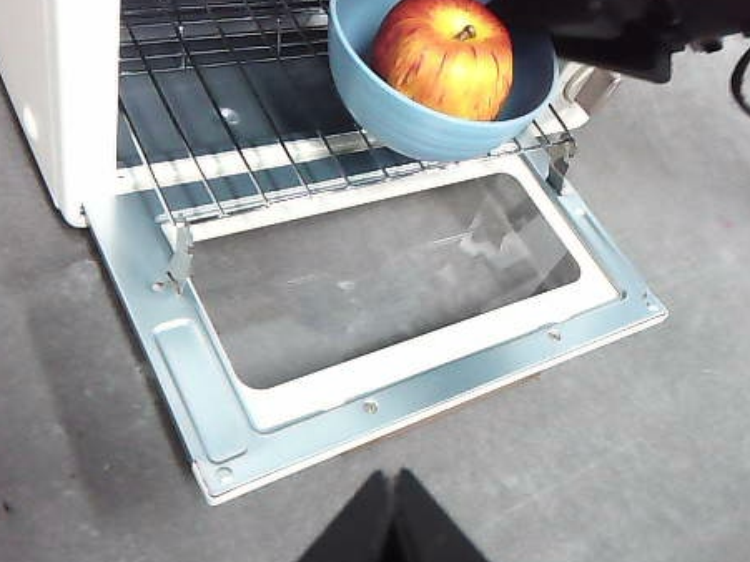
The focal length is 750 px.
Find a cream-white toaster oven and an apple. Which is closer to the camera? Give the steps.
Cream-white toaster oven: at (326, 290), depth ≈ 44.3 cm
Apple: at (441, 49), depth ≈ 35.9 cm
Depths: 35.9 < 44.3
Answer: apple
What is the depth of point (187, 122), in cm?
45.3
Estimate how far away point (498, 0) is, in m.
0.397
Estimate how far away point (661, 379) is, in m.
0.486
